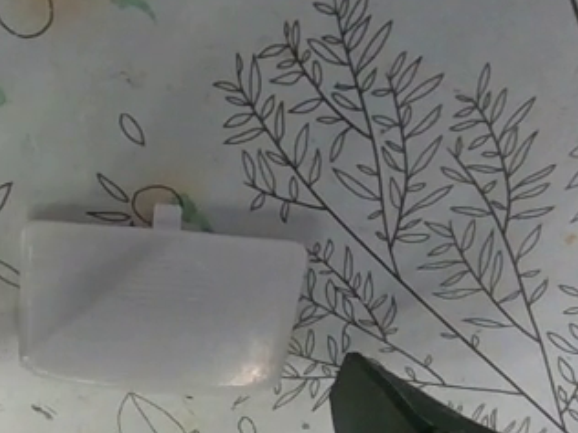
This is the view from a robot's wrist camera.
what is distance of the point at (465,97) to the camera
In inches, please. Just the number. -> 5.1
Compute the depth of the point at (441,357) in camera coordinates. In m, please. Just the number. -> 0.160
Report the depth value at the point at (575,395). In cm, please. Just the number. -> 17.0
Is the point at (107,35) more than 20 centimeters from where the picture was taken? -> no
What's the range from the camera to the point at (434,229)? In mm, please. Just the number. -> 143
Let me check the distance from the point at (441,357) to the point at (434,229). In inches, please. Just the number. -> 1.2
